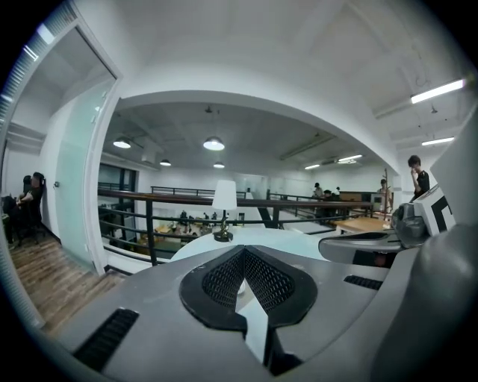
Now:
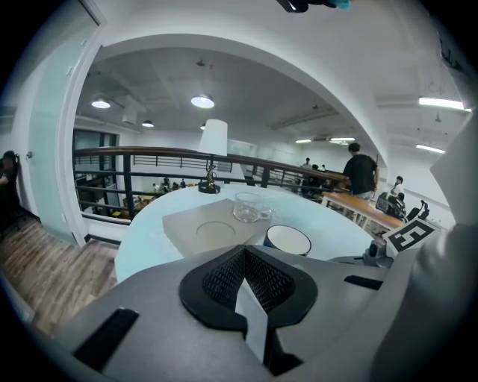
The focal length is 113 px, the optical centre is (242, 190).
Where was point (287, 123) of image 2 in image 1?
[293, 152]
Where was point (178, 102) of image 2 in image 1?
[192, 142]
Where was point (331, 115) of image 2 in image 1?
[334, 138]
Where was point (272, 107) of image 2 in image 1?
[277, 140]
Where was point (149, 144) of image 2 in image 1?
[167, 183]
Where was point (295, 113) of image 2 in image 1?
[299, 142]
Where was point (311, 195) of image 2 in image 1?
[327, 221]
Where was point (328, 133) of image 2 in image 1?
[335, 155]
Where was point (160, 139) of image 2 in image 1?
[177, 177]
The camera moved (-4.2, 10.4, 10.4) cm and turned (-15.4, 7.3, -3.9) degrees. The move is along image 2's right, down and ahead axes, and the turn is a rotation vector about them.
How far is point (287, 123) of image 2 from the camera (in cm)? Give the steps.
In image 1: (293, 152)
Lens distortion: too large to triangulate
Depth by eye ≈ 460.5 cm
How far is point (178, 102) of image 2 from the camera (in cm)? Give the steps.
In image 1: (192, 142)
Lens distortion: too large to triangulate
Depth by eye ≈ 331.5 cm
